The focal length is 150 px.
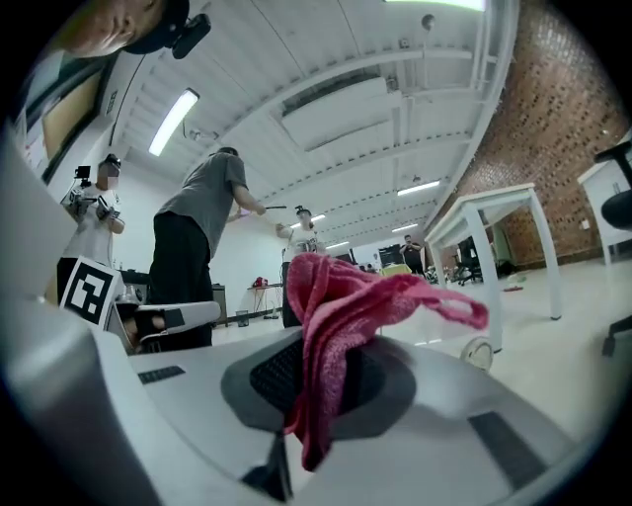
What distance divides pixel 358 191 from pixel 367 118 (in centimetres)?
224.5

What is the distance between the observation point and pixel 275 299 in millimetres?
4104

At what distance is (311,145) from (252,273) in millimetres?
3176

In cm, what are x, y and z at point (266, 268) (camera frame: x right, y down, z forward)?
(-156.1, 43.0, 411.9)

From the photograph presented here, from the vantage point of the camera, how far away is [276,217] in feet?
15.096

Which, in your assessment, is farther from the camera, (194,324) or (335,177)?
(335,177)

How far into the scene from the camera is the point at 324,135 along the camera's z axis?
1902mm

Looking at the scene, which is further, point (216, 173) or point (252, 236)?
point (252, 236)

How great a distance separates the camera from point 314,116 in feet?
4.999

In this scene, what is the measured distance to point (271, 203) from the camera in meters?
3.544

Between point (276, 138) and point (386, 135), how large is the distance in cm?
195.7

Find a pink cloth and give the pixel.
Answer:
[341, 295]

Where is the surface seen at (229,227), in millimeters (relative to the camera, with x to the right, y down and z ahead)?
(-2231, -628, 3299)

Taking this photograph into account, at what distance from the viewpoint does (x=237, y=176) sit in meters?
0.714

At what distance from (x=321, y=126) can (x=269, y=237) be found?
3.539 metres

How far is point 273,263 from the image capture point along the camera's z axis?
14.545 feet

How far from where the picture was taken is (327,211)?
4719 millimetres

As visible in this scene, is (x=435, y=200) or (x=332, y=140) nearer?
(x=332, y=140)
